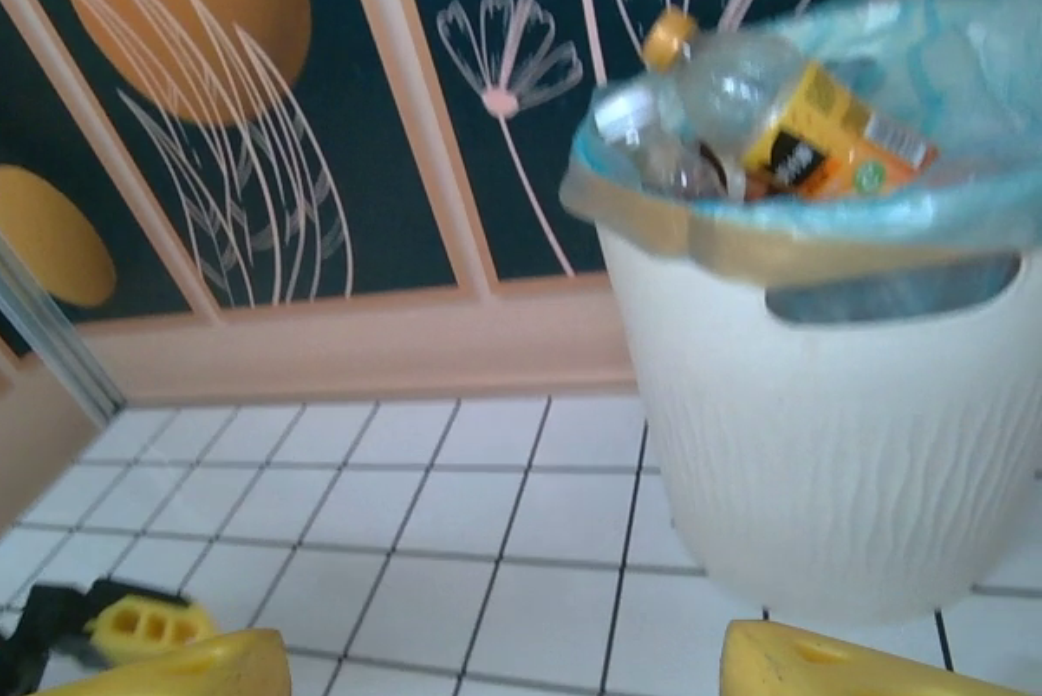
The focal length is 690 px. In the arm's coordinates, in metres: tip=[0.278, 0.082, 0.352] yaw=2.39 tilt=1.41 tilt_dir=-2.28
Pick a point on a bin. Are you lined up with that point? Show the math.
Bin: at (817, 403)
Spot straight below the gripper: below the picture
Offset right in the picture ≈ 0.116 m
Offset up in the picture ≈ 0.193 m
Picture right, in the arm's axes = (cos(yaw), sin(yaw)) = (cos(2.39), sin(2.39)) = (-0.731, 0.683)
Picture up, in the arm's axes = (-sin(yaw), cos(yaw)) = (-0.683, -0.731)
Move = offset right × picture right + offset up × picture up = 0.116 × (-0.731, 0.683) + 0.193 × (-0.683, -0.731) = (-0.217, -0.062) m
Goal = tip + move = (0.278, 0.082) + (-0.217, -0.062) = (0.061, 0.020) m
Distance to move = √((-0.217)² + (-0.062)²) = 0.226 m
Lined up (within 0.02 m)? 0.226 ≥ 0.02, so no
